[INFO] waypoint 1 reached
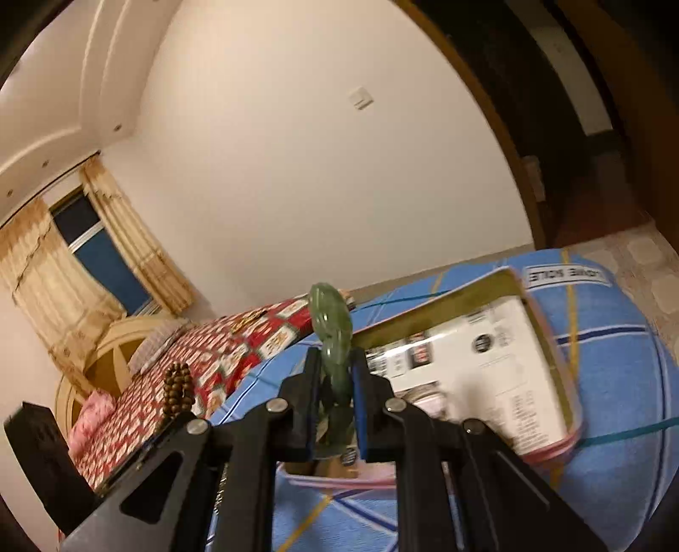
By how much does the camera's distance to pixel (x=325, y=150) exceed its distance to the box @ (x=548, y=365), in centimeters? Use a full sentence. Taking the box @ (x=548, y=365) as the reference, pixel (x=325, y=150) is farther away by 106.4 cm.
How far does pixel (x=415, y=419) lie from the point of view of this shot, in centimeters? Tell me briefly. In camera coordinates, pixel (x=415, y=419) has a depth of 6.9 cm.
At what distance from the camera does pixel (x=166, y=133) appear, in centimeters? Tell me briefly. The range from the camera to pixel (x=166, y=133) is 153.4 cm.
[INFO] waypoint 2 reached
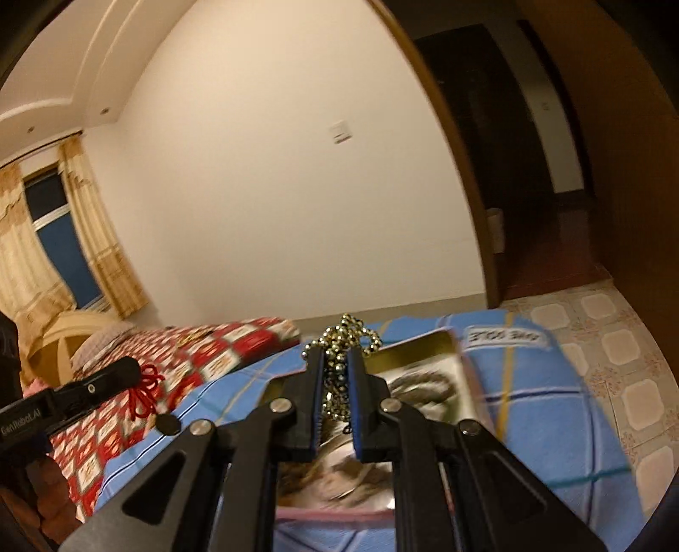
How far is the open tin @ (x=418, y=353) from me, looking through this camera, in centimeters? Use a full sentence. The camera is separated from the open tin @ (x=418, y=353) by 23.3 cm.
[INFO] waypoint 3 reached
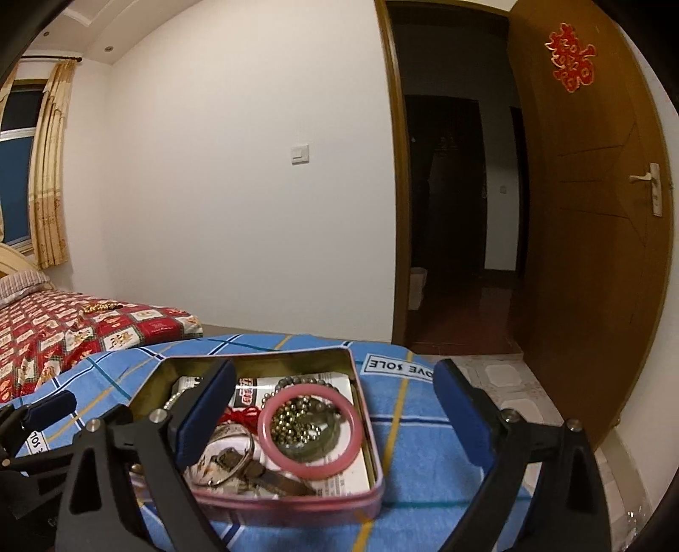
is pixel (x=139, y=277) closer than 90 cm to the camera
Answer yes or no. No
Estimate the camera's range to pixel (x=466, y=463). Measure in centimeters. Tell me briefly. By my estimate, pixel (x=466, y=463) is 14.2 cm from the camera.
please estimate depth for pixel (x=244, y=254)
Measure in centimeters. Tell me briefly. The z-distance from the camera to pixel (x=244, y=254) is 133.9 cm.
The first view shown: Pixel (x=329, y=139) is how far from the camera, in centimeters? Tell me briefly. The camera sees pixel (x=329, y=139) at a depth of 114.3 cm.
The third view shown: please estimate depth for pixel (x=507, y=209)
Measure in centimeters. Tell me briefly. The range from the camera to pixel (x=507, y=209) is 230.0 cm.
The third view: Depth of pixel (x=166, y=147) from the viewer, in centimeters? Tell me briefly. The scene depth at pixel (x=166, y=147) is 121.0 cm.
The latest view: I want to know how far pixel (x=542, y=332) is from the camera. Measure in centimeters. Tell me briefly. The distance from the camera to pixel (x=542, y=332) is 99.2 cm.
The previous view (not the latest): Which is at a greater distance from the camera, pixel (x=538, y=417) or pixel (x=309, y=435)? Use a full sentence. Of pixel (x=538, y=417) and pixel (x=309, y=435), the one sitting further away is pixel (x=538, y=417).
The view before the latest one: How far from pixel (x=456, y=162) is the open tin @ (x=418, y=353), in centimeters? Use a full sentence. The direct distance between the open tin @ (x=418, y=353) and pixel (x=456, y=162) works out to 101.9 cm.
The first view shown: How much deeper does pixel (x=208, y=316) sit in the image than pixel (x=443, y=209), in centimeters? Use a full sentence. How much farther pixel (x=208, y=316) is than pixel (x=443, y=209) from the camera: 114.7 cm.
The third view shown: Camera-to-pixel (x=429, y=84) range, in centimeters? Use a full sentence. Relative to the camera, pixel (x=429, y=84) sits at a depth of 203.1 cm.
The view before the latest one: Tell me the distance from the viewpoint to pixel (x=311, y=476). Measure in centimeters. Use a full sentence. From where the picture was taken, pixel (x=311, y=476) is about 18.1 cm away.
